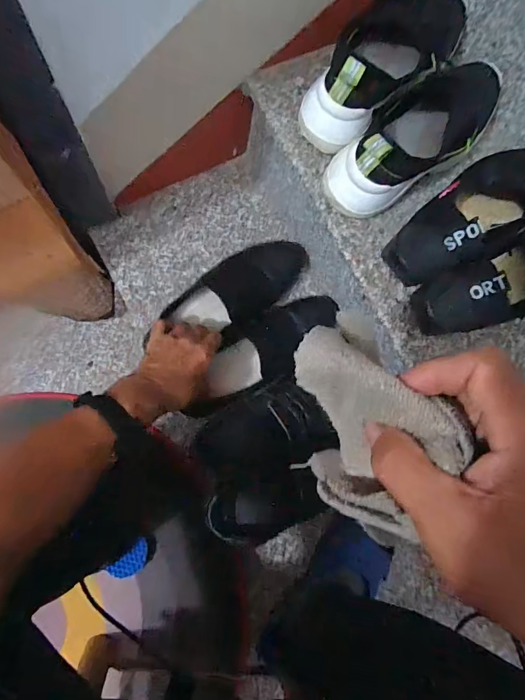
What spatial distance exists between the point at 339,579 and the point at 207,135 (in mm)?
686

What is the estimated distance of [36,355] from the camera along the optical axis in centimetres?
73.5

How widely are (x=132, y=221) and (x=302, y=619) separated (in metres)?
0.628

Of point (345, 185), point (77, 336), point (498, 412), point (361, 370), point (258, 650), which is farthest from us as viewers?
point (77, 336)

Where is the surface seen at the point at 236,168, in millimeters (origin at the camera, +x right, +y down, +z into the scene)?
(-43, -296, 666)

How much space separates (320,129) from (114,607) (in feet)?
2.546

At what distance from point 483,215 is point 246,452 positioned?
42.9 cm

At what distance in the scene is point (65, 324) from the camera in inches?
29.43

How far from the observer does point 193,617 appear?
70.2 cm

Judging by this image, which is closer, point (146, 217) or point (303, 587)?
point (303, 587)

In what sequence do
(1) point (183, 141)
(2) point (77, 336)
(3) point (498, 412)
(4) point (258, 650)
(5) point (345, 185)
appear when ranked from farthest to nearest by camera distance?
1. (2) point (77, 336)
2. (1) point (183, 141)
3. (4) point (258, 650)
4. (5) point (345, 185)
5. (3) point (498, 412)

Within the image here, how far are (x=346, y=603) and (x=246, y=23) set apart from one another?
0.869 meters

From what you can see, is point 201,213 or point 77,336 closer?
point 201,213

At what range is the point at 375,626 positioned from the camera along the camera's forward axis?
533mm

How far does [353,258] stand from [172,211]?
0.312 metres

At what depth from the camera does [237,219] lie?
659 mm

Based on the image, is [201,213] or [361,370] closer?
[361,370]

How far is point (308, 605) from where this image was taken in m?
0.568

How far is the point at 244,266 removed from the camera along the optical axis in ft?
1.985

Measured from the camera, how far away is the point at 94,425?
0.364 meters

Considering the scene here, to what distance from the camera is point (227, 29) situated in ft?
2.070

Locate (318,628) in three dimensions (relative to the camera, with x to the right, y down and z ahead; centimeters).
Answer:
(7.7, 37.9, 55.6)

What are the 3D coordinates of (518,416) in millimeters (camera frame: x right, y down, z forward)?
(106, 28, 169)
